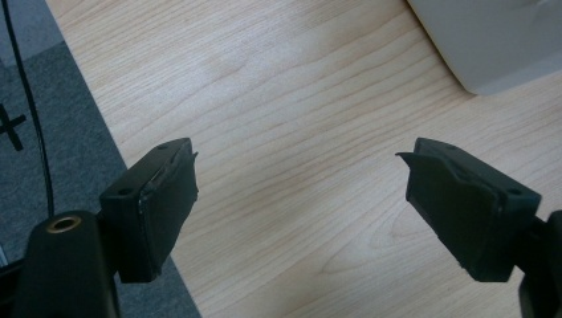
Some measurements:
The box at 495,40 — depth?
5.5 inches.
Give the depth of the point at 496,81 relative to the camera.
6.0 inches.
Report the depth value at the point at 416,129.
7.0 inches.
